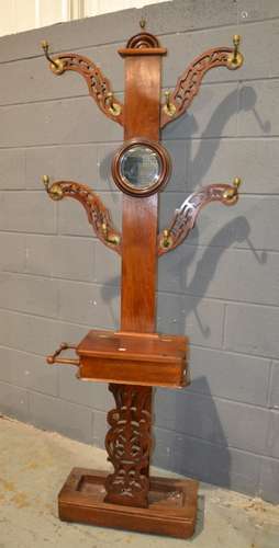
The width across the wooden column at (135, 285) works out to 0.14 meters.
The width across the round mirror glass at (141, 167) works out to 0.17 meters.
The width across the carved fretwork at (129, 445) works out to 0.18 meters.
The real-world length of the wooden column at (135, 285) comes to approximately 1.88 meters.
The carved fretwork at (129, 445) is at a depth of 2.60 meters.
Measured from the camera, the stepped wooden base at (149, 520) is 2.62 meters away.
